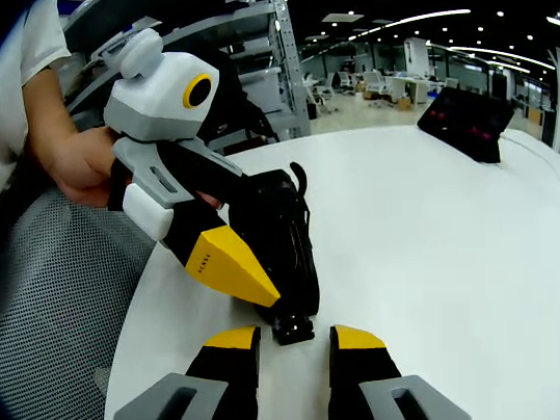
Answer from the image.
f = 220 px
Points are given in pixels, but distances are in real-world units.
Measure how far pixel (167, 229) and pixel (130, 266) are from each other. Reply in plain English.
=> The distance separating pixel (167, 229) and pixel (130, 266) is roughly 209 mm.
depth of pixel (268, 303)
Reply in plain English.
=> As far as I can tell, pixel (268, 303) is 102 mm from the camera.
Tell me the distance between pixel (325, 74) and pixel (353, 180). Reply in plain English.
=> The segment joining pixel (325, 74) and pixel (353, 180) has a length of 5832 mm.
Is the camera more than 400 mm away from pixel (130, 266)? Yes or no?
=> No.
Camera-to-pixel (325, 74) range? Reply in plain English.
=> The camera is separated from pixel (325, 74) by 4830 mm.
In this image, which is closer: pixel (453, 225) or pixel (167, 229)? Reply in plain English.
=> Weighing pixel (453, 225) against pixel (167, 229) for camera distance, the nearer is pixel (167, 229).
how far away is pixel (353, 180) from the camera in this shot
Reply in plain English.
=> The camera's distance to pixel (353, 180) comes out to 265 mm.
